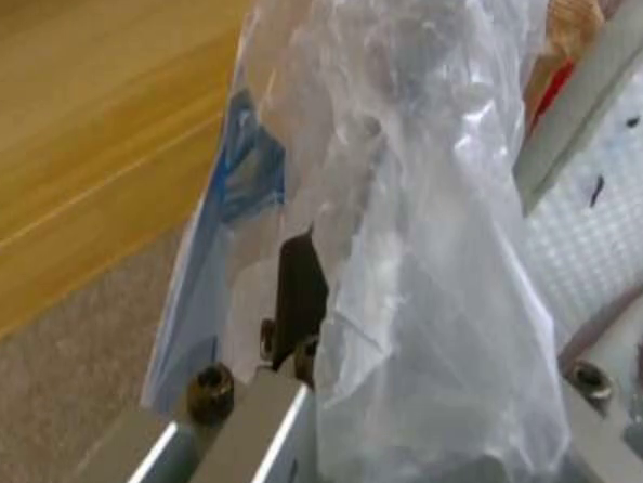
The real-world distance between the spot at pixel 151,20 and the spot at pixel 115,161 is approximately 11.8 centimeters.
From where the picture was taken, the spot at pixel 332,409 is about 9.0 centimeters away.
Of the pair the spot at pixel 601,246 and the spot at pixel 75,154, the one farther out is the spot at pixel 75,154.
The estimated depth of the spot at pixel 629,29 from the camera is 10.8 centimeters.
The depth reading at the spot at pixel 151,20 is 46.9 centimeters.
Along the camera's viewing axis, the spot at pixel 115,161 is 41.0 centimeters out.
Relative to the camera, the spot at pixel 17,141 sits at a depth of 40.4 centimeters.
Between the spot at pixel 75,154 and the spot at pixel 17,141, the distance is 4.4 centimeters.
